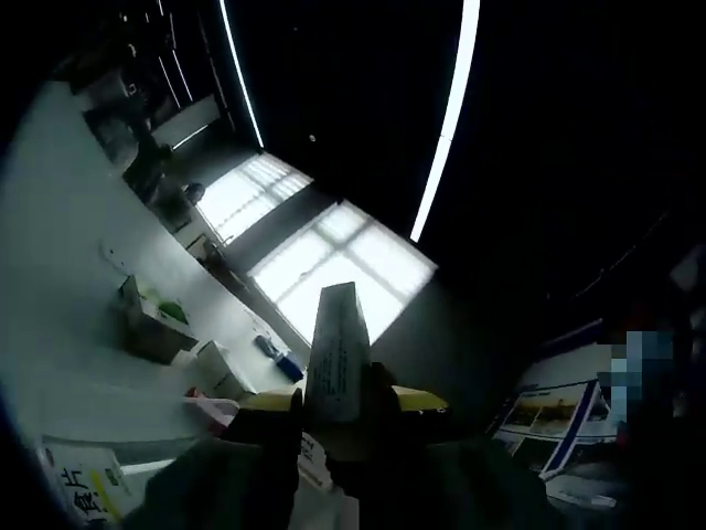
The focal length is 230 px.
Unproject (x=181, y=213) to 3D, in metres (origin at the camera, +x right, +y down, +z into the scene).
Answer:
(-1.768, -0.717, 1.930)

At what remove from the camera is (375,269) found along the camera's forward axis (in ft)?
9.723

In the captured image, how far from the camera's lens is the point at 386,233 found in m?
3.221

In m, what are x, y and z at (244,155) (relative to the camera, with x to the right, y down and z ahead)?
(-2.343, -2.828, 4.306)

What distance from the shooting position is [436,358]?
7.707ft

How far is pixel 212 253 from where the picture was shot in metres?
2.761

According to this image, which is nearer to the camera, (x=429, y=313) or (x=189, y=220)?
(x=189, y=220)

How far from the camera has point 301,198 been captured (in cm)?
357.1

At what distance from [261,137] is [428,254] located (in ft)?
13.814

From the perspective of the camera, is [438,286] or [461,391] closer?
[461,391]

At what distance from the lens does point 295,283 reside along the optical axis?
2952 millimetres

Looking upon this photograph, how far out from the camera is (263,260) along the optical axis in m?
3.069

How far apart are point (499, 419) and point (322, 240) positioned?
3.121 meters

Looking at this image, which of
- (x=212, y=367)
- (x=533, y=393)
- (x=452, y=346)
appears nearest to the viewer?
(x=212, y=367)

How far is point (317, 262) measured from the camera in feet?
10.073

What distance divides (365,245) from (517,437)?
112.75 inches

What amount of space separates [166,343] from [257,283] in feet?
9.590
